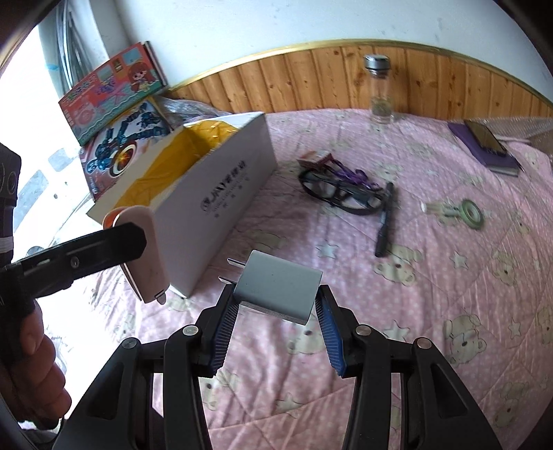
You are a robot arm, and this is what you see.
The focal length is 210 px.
Length of the straight line joining the point at (392, 354) and the box at (221, 194)?
0.267 m
What's the depth of the box at (221, 194) in this frame?
0.280 m
Could you tell me how far apart the grey plug charger at (278, 288) and the point at (249, 331) really are?
0.134 m
